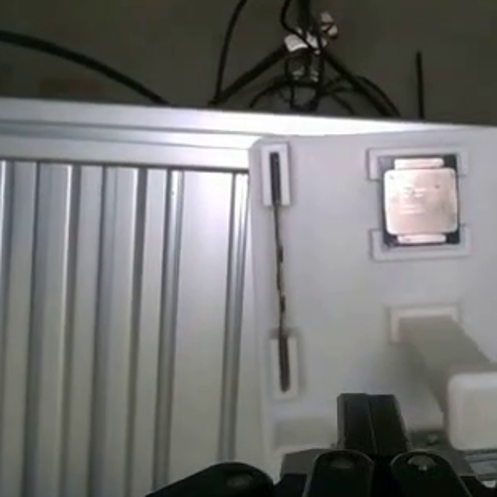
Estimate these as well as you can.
Find the true width of the processor chip. Report lengths in cm. Roughly is fine. Return JSON.
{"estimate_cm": 4}

Report the depth value at the processor chip. Report lengths in cm. Roughly is fine. Return JSON.
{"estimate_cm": 36}

